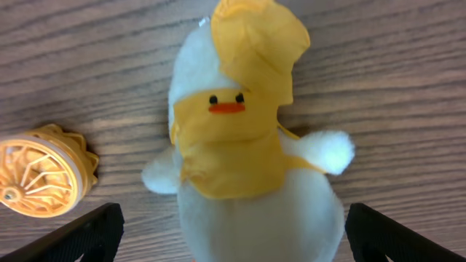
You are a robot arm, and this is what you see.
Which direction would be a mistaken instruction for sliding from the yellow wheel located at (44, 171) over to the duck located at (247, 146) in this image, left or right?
Left

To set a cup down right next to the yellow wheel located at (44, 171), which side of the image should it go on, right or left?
Left

